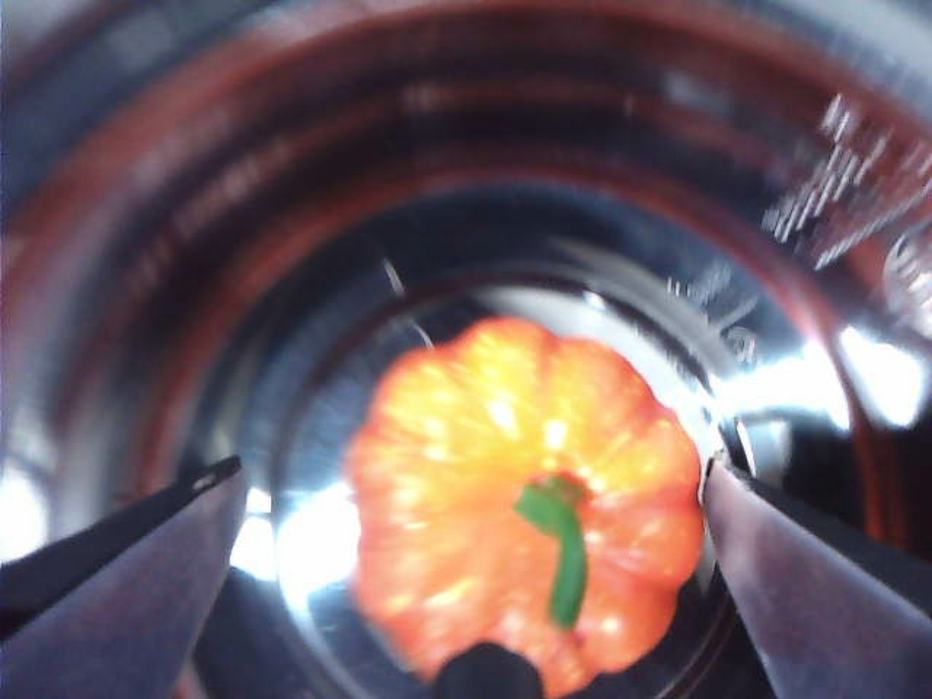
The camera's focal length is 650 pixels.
From the end effector fingertips to the orange pumpkin @ x=510, y=570 it is 3 centimeters.
